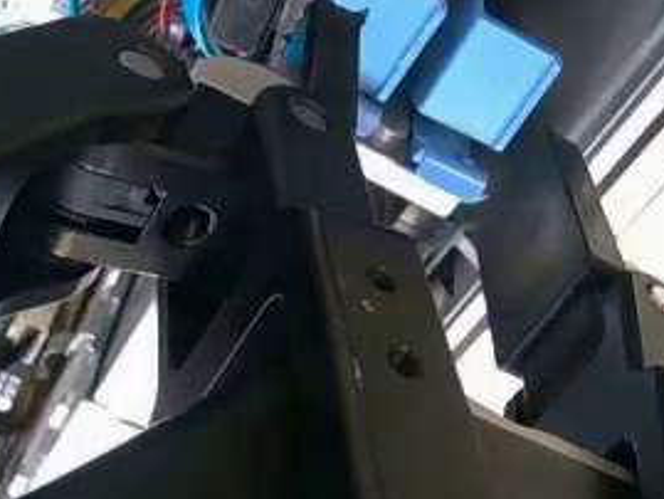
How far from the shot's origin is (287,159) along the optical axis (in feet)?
0.35

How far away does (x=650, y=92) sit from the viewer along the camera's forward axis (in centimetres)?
19.6

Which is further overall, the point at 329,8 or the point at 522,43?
the point at 522,43

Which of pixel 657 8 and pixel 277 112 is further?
pixel 657 8

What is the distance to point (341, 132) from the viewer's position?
116mm

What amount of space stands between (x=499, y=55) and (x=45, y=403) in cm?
25.3

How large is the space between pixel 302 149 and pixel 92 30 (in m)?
0.03

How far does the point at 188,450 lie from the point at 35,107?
0.125 feet

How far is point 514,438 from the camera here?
0.307 feet

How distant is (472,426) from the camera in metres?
0.08

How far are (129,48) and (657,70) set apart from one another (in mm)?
126

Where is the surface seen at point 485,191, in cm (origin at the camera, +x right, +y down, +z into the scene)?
(3.4, -1.3, 21.7)

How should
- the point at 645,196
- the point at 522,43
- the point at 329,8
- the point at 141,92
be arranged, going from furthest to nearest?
the point at 645,196 > the point at 522,43 > the point at 329,8 > the point at 141,92

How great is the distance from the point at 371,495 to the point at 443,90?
15.0 centimetres

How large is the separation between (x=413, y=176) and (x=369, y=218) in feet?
0.40

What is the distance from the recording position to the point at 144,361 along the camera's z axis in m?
0.26

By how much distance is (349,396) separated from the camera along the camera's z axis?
0.08m

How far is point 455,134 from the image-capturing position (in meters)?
0.22

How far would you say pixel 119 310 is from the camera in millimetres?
285

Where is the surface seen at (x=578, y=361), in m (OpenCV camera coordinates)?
(0.031, 0.014, 0.122)

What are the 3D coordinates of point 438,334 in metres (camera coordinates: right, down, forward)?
(0.010, 0.008, 0.089)

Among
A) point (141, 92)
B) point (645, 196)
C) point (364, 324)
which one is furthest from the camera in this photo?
point (645, 196)
